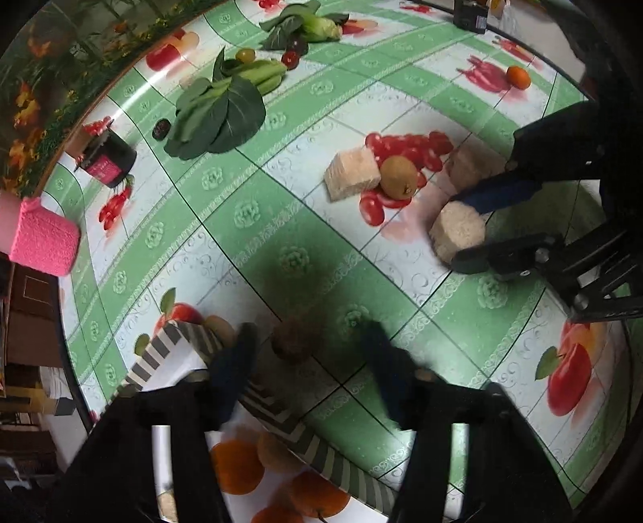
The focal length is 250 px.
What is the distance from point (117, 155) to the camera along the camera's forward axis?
196 millimetres

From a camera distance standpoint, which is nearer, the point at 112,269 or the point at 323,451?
the point at 323,451

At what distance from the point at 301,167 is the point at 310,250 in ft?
0.196

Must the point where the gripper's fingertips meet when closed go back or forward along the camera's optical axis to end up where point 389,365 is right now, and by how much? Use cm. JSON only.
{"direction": "back", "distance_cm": 4.7}

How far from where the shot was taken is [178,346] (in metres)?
0.123

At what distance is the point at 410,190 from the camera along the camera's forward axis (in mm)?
124

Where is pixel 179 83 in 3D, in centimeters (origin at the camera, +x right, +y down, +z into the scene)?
(-17.9, -24.8, 23.9)

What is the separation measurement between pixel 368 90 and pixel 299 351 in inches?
8.13

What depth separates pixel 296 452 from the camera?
0.266 ft

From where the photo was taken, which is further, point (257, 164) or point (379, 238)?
point (257, 164)

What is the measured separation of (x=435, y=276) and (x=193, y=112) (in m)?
0.233

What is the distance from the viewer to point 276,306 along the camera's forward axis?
0.139 metres

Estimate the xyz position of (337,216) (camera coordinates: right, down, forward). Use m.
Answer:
(0.017, -0.028, 0.145)

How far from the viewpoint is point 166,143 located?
20.2cm

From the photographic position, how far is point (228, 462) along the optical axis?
8.9 centimetres

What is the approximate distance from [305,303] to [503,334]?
118 millimetres

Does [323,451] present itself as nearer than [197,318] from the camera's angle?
Yes

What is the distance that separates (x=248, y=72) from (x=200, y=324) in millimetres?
217

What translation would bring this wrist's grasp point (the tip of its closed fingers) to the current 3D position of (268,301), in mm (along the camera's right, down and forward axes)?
(-23, -13, 10)

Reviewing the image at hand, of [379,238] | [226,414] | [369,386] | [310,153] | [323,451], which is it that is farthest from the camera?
[310,153]

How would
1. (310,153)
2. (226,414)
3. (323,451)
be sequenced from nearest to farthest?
(226,414) < (323,451) < (310,153)

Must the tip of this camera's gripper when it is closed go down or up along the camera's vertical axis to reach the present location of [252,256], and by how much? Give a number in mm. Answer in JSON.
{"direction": "up", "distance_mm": 39}

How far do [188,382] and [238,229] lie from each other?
10.6 cm

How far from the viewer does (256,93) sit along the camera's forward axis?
6.75 inches

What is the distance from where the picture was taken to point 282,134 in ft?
0.570

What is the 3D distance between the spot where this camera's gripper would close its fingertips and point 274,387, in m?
0.040

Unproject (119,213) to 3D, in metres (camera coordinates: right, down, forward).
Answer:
(-0.201, -0.053, 0.202)
